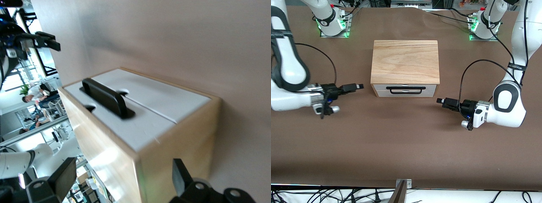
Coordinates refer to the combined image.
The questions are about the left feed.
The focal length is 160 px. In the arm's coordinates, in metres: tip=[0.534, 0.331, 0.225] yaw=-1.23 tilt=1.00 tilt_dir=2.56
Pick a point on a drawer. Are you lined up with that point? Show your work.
Drawer: at (144, 131)
Where the gripper would land if it went straight down: (230, 87)
Offset right in the image ≈ -0.042 m
Offset up in the image ≈ -0.035 m
Image right, in the arm's axes = (cos(yaw), sin(yaw)) = (cos(-1.23), sin(-1.23)) = (0.334, -0.942)
Image up, in the arm's axes = (-sin(yaw), cos(yaw)) = (0.942, 0.334)
Move = offset right * image right + offset up * image up = -0.042 * (0.334, -0.942) + (-0.035) * (0.942, 0.334) = (-0.047, 0.028) m
Target = tip + move = (0.534, 0.331) + (-0.047, 0.028) = (0.487, 0.359) m
Length of the move = sqrt((-0.047)^2 + 0.028^2) = 0.055 m
Lined up (within 0.02 m)? 0.055 >= 0.02, so no
